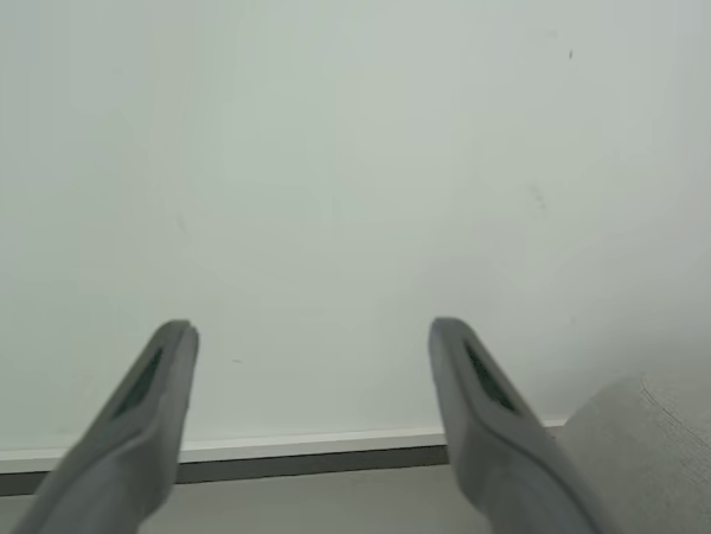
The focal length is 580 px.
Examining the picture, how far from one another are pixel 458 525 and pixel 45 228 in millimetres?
653

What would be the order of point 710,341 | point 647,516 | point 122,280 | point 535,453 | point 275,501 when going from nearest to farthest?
point 535,453, point 647,516, point 122,280, point 275,501, point 710,341

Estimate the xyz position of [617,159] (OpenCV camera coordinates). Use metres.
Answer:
(0.325, -0.132, 0.753)

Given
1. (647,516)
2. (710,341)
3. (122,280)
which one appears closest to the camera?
(647,516)

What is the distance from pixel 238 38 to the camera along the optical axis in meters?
0.544

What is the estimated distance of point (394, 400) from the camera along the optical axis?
0.818 metres

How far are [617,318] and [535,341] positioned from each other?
5.43 inches

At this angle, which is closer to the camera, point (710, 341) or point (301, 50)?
point (301, 50)

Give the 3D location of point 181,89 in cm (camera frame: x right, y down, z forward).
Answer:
(-16.6, -16.9, 54.6)

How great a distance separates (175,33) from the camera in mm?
524

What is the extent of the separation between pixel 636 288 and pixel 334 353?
459 millimetres

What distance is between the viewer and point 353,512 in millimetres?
782

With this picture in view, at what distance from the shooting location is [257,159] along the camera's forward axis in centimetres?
60.1

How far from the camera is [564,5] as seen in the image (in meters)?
0.638

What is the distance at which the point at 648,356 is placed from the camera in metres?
0.949

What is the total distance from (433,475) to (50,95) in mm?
720

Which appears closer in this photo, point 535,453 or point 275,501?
point 535,453

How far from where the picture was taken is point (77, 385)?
0.643 meters

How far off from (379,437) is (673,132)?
1.817 ft

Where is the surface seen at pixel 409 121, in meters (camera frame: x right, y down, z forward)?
(0.058, -0.156, 0.639)

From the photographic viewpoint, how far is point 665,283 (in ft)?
2.902

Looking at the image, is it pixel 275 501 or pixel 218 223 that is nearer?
pixel 218 223

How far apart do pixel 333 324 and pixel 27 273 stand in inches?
13.98
